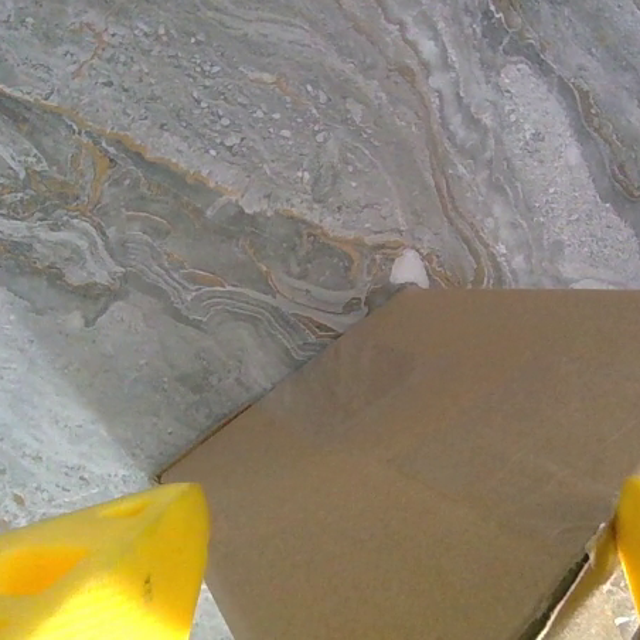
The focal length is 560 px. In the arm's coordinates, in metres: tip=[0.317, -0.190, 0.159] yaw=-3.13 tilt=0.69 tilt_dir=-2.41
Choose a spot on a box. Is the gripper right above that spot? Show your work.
Box: at (419, 487)
Spot straight below the gripper: (212, 388)
Gap right in the picture ≈ 0.017 m
Gap up in the picture ≈ -0.006 m
Picture right, in the arm's axes = (cos(yaw), sin(yaw)) = (cos(-3.13), sin(-3.13)) = (-1.000, -0.012)
Picture up, in the arm's axes = (-sin(yaw), cos(yaw)) = (0.012, -1.000)
Move = gap right × picture right + gap up × picture up = 0.017 × (-1.000, -0.012) + (-0.006) × (0.012, -1.000) = (-0.017, 0.006) m
Target = tip + move = (0.317, -0.190) + (-0.017, 0.006) = (0.300, -0.184) m
Distance to move = √((-0.017)² + 0.006²) = 0.018 m
Lined up (within 0.02 m)? 0.018 < 0.02, so yes
